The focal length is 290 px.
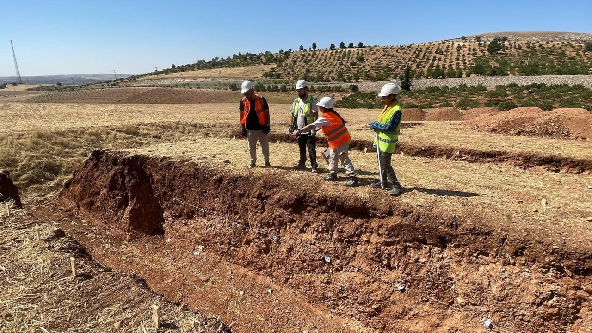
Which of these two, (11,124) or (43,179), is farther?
(11,124)

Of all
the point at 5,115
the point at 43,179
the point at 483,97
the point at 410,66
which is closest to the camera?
the point at 43,179

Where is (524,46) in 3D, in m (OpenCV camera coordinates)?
(50.17, -26.33, 63.88)

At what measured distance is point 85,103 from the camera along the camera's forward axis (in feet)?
82.2

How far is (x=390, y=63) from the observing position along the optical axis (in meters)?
65.7

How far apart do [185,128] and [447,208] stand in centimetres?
1327

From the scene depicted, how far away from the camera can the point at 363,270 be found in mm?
5594

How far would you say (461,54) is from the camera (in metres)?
65.2

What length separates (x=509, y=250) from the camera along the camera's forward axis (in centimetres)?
448

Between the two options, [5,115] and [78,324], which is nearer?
[78,324]

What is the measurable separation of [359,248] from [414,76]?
52250 millimetres

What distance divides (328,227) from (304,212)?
0.61 meters

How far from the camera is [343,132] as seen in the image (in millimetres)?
5762

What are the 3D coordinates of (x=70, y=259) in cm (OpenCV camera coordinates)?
(-349, 144, 451)

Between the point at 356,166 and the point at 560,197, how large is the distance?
4.27m

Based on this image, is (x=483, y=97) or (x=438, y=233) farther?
(x=483, y=97)

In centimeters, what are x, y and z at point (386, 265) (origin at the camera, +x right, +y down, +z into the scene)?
(170, 184, 543)

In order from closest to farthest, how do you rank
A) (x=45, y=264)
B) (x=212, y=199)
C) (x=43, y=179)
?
1. (x=45, y=264)
2. (x=212, y=199)
3. (x=43, y=179)

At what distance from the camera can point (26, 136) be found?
36.1ft

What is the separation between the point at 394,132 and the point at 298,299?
3.96 meters

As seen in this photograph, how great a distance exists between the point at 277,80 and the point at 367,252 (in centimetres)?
5626

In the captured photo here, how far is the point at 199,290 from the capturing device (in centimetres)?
644

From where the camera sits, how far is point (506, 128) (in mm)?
11766
